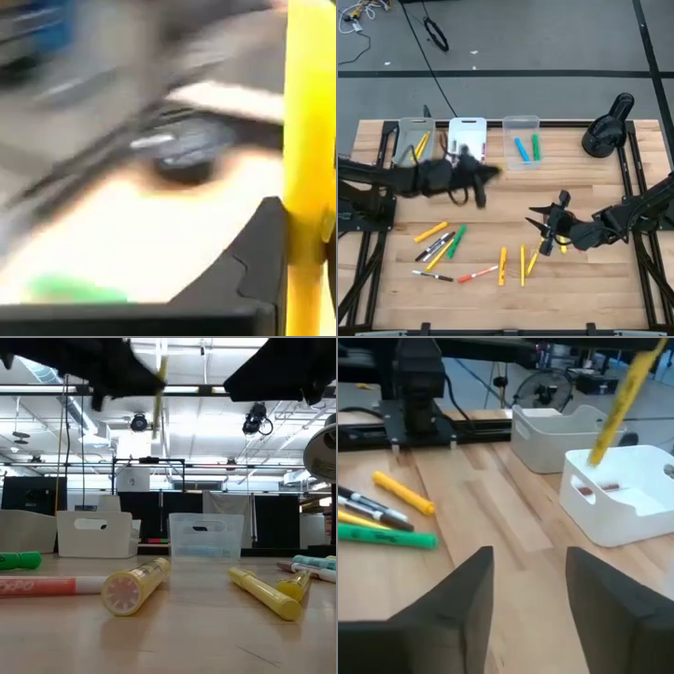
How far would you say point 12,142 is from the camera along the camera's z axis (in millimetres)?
2521

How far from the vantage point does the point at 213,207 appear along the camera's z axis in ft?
1.728

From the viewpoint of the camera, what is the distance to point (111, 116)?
107.04 inches

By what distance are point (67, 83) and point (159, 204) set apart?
2.780m

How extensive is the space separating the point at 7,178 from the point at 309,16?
7.439 feet

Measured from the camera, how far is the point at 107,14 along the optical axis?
3366 millimetres

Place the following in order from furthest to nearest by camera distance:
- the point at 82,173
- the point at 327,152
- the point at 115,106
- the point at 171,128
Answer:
the point at 115,106 → the point at 171,128 → the point at 82,173 → the point at 327,152

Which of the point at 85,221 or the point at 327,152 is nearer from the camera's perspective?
the point at 327,152

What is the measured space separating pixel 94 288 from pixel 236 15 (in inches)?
11.33

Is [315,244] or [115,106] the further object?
[115,106]

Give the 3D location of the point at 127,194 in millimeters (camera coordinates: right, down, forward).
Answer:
(-45, 32, 557)

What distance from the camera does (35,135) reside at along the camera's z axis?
2567 mm

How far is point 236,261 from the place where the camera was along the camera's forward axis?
0.235 feet

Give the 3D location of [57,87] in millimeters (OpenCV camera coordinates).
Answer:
(-709, -537, 3085)

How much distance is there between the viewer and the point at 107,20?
3.350m

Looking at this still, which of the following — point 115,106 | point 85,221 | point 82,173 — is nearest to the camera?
point 85,221

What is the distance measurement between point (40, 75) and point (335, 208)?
3.387m

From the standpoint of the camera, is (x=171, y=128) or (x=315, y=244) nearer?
(x=315, y=244)

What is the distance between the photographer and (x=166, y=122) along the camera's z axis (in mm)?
658

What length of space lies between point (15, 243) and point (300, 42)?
43.7 centimetres

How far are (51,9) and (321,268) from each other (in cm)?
345.6

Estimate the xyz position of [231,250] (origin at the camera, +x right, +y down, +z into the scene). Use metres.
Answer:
(0.011, 0.015, 0.076)

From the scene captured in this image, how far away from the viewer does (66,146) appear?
8.029 ft
